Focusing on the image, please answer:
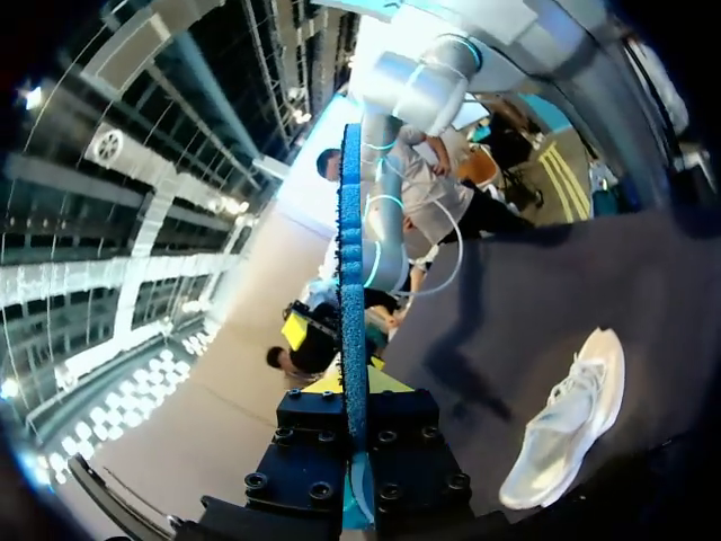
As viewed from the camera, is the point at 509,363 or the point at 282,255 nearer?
the point at 509,363

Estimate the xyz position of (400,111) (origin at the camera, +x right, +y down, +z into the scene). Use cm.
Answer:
(7.1, -27.7, 32.7)

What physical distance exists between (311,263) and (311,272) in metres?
0.09

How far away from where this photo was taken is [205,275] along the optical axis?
6089 millimetres

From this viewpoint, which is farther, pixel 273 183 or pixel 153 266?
pixel 273 183

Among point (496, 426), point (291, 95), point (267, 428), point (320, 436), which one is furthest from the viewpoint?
point (291, 95)

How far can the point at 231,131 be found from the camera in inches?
167.04

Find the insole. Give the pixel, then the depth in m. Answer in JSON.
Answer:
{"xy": [350, 281], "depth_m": 0.071}

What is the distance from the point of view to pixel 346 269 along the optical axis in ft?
0.23

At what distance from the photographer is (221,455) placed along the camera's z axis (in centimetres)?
130.3

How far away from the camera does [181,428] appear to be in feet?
4.16

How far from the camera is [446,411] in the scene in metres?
0.49

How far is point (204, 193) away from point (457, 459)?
6029 mm

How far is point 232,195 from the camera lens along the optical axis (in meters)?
5.87

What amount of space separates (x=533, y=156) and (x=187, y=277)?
7741 mm

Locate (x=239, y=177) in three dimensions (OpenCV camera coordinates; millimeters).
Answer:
(-3390, -2815, 5788)

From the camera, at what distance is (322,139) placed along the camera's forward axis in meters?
1.66

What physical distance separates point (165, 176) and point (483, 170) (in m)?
4.90
